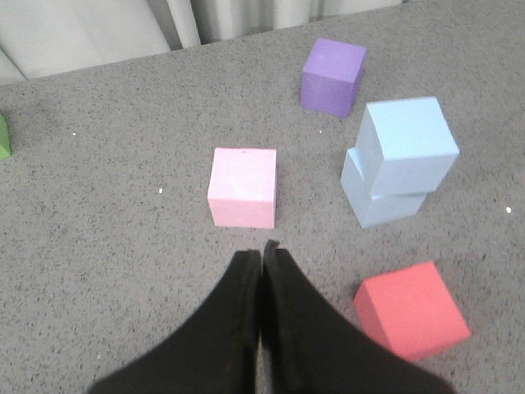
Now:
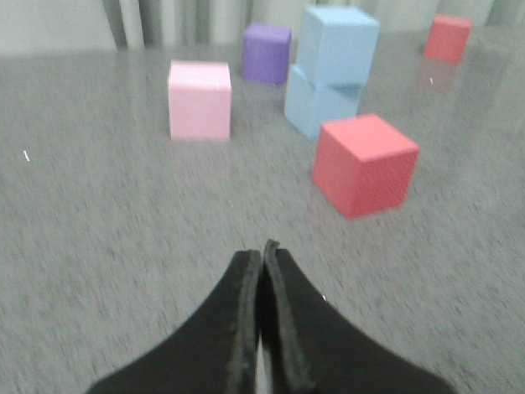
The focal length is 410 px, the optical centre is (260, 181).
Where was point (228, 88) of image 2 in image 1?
[270, 199]
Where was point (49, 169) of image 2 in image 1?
[104, 275]
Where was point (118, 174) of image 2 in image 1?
[164, 285]
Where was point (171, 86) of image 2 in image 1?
[212, 198]
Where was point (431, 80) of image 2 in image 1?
out of view
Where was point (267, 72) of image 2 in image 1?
[331, 107]
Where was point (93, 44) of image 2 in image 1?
[145, 51]
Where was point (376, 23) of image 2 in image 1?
[454, 149]
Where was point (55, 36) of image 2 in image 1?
[106, 49]
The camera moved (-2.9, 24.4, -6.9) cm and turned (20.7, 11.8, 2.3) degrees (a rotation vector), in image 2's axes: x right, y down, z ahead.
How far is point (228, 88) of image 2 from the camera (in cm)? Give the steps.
In image 1: (270, 199)
Lens distortion: small
With the camera's turn undone = (270, 199) rotated by (-20.7, -11.8, -2.3) degrees = (185, 360)
Parallax in y = 360 - 88 = 272 px
Pixels from centre = 360 - 181 = 179 px
Depth = (focal length × move down - pixels from centre × move ahead) / parallax = (410 × 24.4 - 179 × (-6.9)) / 272 = (10004 - (-1235.1)) / 272 = 11239.1 / 272 = 41.3 cm
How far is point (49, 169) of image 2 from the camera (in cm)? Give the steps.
In image 1: (104, 275)
Lens distortion: small
With the camera's turn undone = (104, 275) rotated by (-20.7, -11.8, -2.3) degrees = (-37, 490)
Parallax in y = 490 - 169 = 321 px
Pixels from centre = 490 - 181 = 309 px
Depth = (focal length × move down - pixels from centre × move ahead) / parallax = (410 × 24.4 - 309 × (-6.9)) / 321 = (10004 - (-2132.1)) / 321 = 12136.1 / 321 = 37.8 cm
